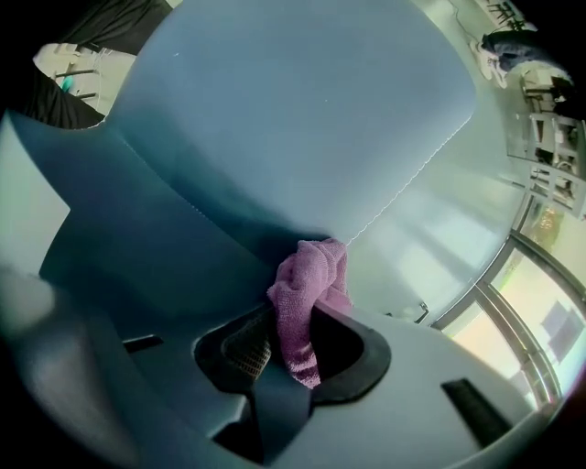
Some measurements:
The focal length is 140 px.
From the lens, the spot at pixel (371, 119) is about 0.088 m away.
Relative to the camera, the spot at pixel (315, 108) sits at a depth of 0.087 m.
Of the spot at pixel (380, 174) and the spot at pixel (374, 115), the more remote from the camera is the spot at pixel (380, 174).
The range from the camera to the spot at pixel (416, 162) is 0.103 m.
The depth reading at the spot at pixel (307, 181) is 0.115 m.
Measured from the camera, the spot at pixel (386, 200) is 0.123 m away.
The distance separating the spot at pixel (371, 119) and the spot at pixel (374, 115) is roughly 0.005 m.
